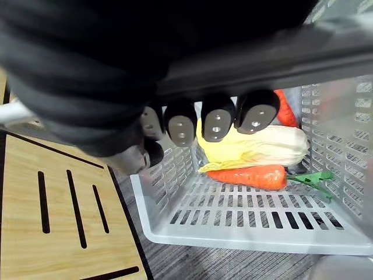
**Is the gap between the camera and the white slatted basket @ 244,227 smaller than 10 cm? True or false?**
False.

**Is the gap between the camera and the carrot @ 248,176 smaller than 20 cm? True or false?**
False.

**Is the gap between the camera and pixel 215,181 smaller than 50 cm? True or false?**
True.

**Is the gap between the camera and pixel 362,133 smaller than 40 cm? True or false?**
True.

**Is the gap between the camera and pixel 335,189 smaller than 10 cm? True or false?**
False.

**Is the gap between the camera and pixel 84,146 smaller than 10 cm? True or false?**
True.

